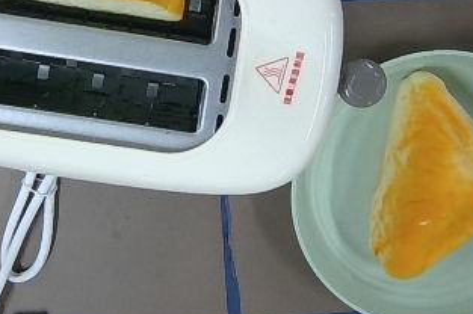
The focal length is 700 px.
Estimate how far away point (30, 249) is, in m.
0.509
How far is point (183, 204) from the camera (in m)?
0.505
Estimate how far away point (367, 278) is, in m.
0.505
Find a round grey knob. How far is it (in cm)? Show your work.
Pixel: (363, 83)
Edges: (362, 59), (362, 106)
Apparent size = 106 - 59 = 47 px
Physical size ≈ 2.4 cm
Depth = focal length × physical size / apparent size = 700 × 2.4 / 47 = 35.7 cm
